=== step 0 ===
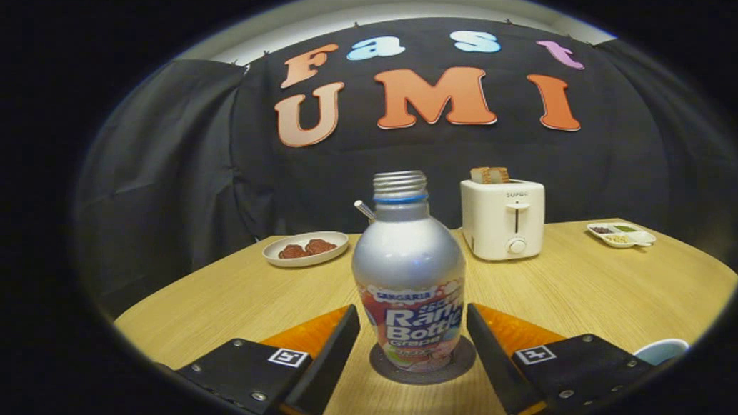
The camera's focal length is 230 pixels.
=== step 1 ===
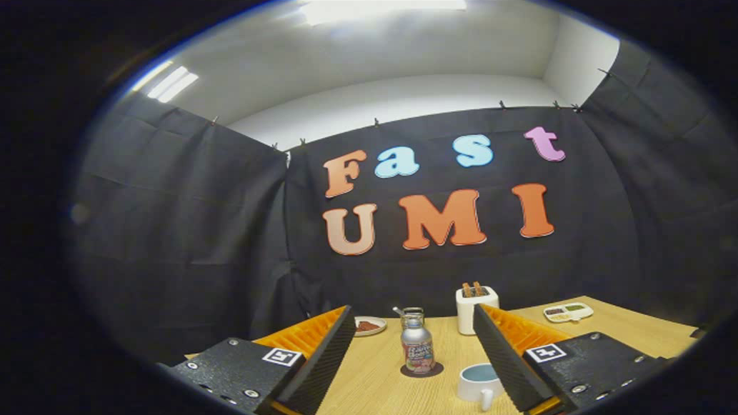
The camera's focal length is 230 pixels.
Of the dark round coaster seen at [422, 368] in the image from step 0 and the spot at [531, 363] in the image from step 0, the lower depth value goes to the spot at [531, 363] in the image from step 0.
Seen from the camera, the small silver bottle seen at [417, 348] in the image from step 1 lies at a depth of 15 in.
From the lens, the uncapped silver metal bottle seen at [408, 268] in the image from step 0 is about 4 in away.
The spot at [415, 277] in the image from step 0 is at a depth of 4 in.
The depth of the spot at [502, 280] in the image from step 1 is 28 in.
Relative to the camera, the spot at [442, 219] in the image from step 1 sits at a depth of 34 in.
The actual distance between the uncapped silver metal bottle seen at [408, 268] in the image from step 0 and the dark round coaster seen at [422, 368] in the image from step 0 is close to 4 in.
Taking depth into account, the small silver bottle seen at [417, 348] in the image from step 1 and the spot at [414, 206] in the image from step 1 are 25 in apart.
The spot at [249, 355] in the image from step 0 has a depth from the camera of 3 in.
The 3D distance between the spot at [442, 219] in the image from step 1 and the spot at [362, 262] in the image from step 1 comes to 15 in.
